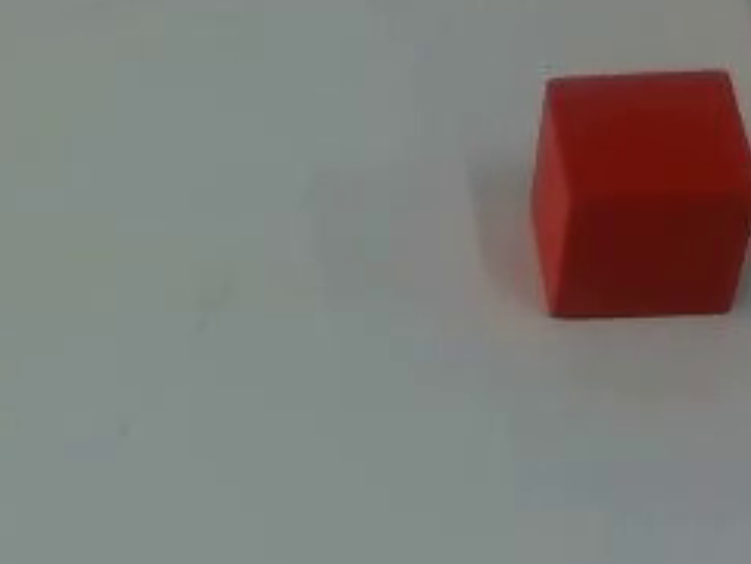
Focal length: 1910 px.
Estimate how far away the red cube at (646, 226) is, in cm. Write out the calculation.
True span ≈ 6.6 cm
Opposite edges: (646, 73), (646, 316)
Span in the image = 316 − 73 = 243 px
Distance = focal length × true span / span in the image = 1910 × 6.6 / 243 = 51.9 cm
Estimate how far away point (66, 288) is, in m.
0.56
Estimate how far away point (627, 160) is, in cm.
50.7
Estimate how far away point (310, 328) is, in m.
0.54
